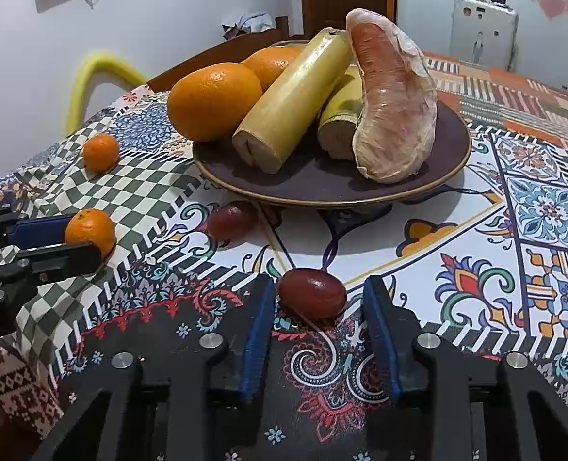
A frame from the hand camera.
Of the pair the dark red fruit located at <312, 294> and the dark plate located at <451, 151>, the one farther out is the dark plate.
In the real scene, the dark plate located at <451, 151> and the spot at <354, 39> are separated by 9.0 centimetres, point to point.
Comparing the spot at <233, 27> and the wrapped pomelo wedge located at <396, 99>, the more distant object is the spot at <233, 27>.
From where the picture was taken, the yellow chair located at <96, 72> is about 100.0 centimetres away.
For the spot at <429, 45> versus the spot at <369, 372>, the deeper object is the spot at <429, 45>.
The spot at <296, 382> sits 10.4 centimetres from the camera.
